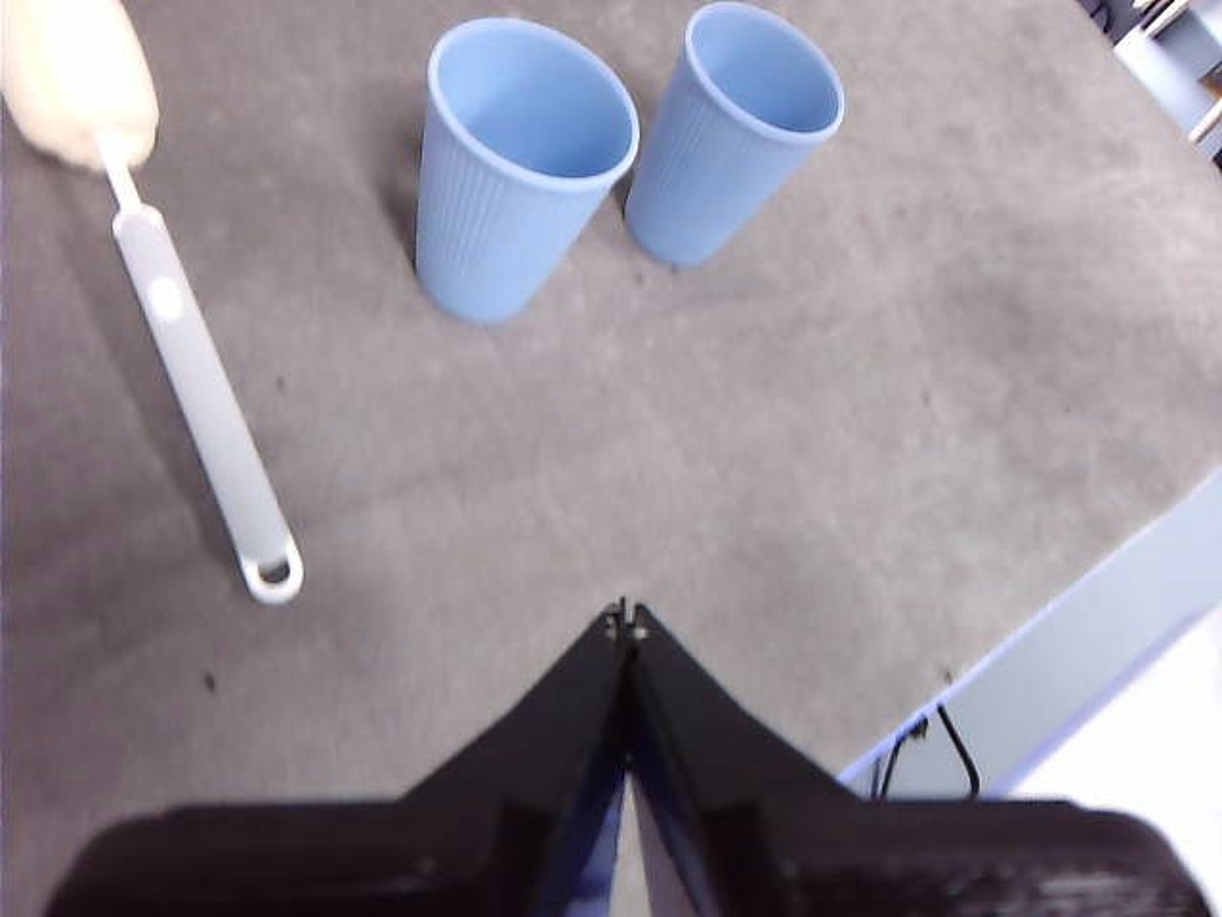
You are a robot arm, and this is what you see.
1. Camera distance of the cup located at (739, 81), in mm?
442 millimeters
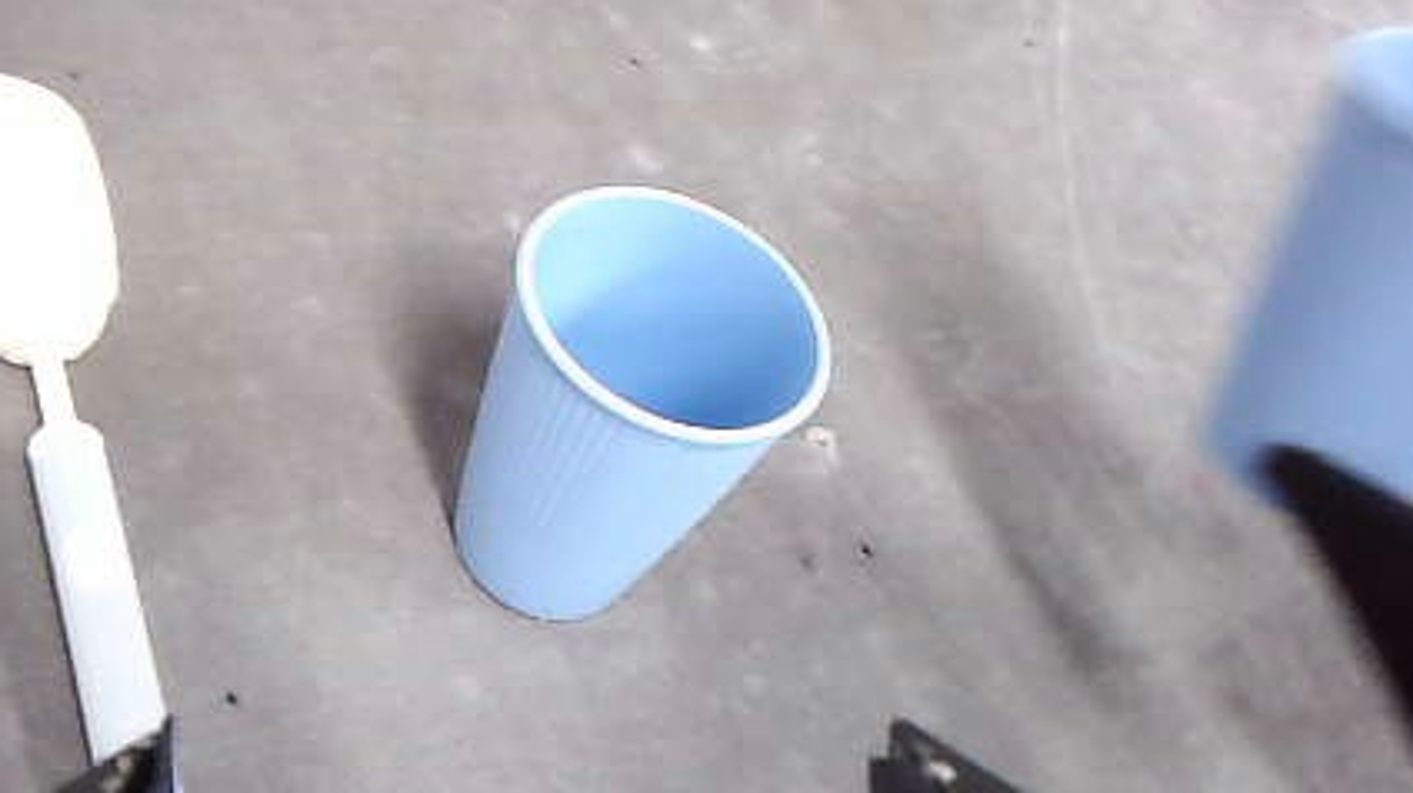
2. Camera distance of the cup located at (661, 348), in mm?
441 millimeters
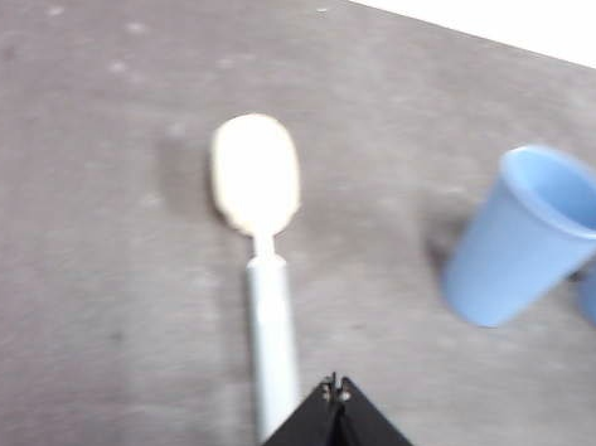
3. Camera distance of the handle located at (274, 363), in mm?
309 millimeters
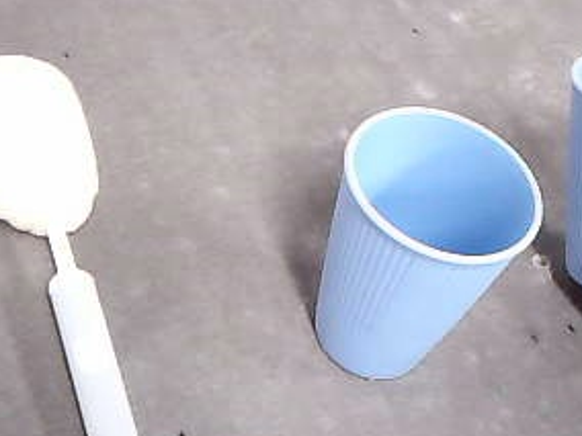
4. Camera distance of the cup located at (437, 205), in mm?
435 millimeters
